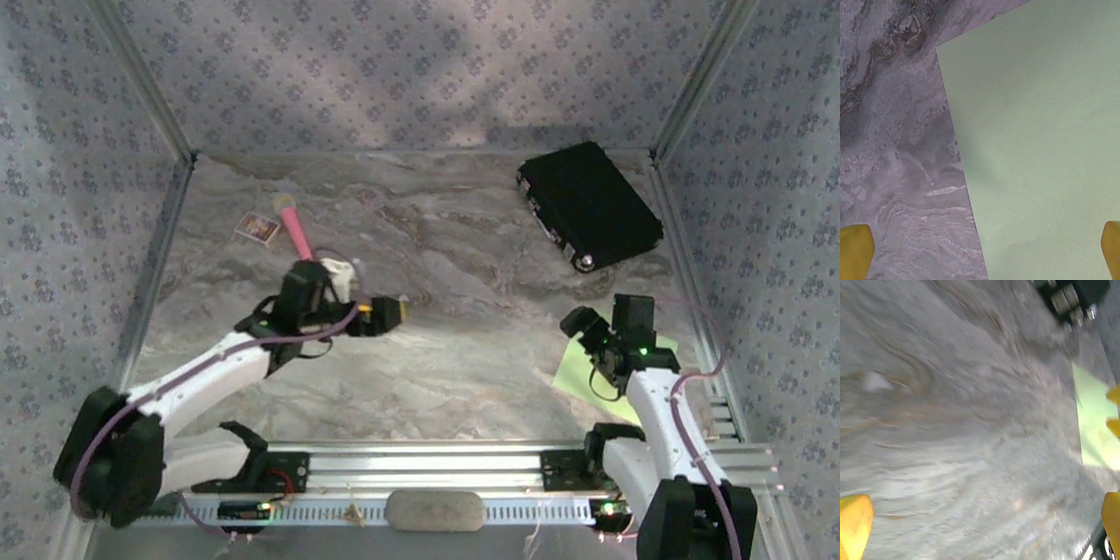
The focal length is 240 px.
Query: How far above or below the gripper's pointing line does the sheet located at [1063, 151] sit in the in-hand camera? No need to be exact.
Result: Up: 2 centimetres.
Query: would 2 centimetres of forward travel leave the gripper short of the sheet located at [1063, 151]
Yes or no?
Result: Yes.
Query: teleop check: sideways distance from claw to the sheet located at [1063, 151]? No need to be exact.
Result: Right: 4 centimetres.
